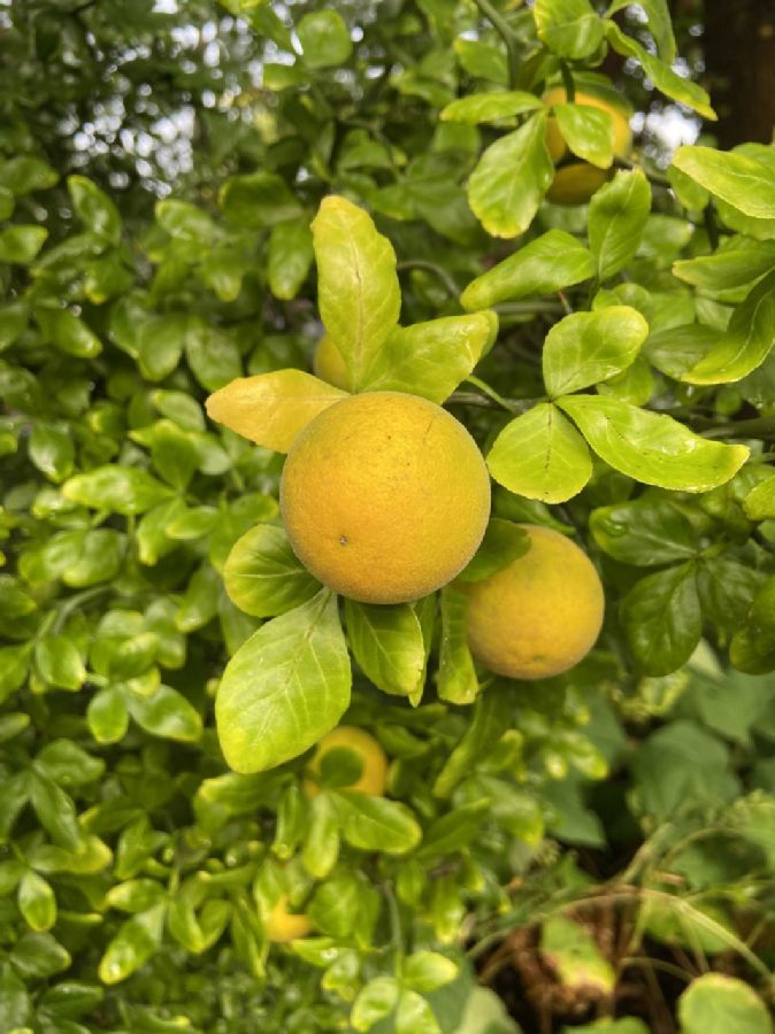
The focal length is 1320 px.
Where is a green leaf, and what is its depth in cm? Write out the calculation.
Location: (355, 285)
Opposite edges: (342, 198), (367, 382)
Apparent size = √((367 - 342)² + (382 - 198)²) = 186 px
True size ≈ 4.0 cm
Distance = focal length · true size / apparent size = 1320 · 4.0 / 186 = 28.4 cm
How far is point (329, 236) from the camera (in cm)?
28.3
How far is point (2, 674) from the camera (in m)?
0.355
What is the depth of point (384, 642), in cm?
28.2
